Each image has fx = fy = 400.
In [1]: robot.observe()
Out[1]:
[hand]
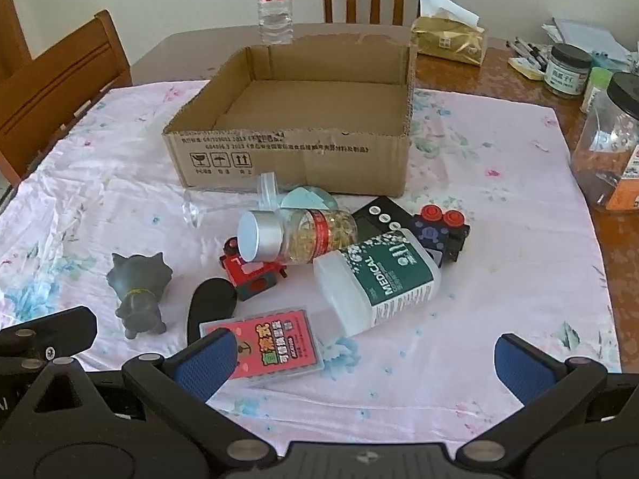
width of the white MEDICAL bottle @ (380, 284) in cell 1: 6.1 centimeters.
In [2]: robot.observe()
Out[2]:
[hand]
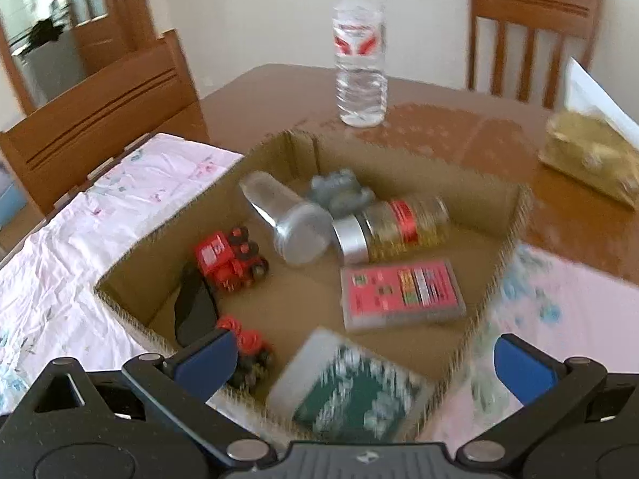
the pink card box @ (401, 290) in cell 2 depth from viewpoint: 29.3 centimeters.
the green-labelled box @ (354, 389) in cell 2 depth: 21.2 centimeters.
